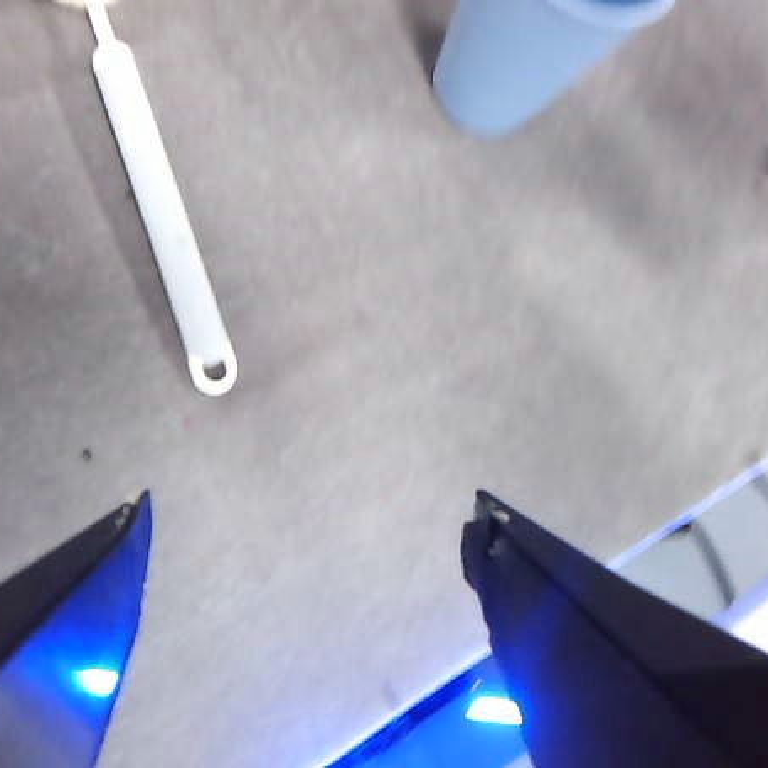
### How much space is there between your fingertips and the blue cup?
27.8 cm.

### What is the current distance between the fingertips and the brush handle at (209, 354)?
21.1 cm.

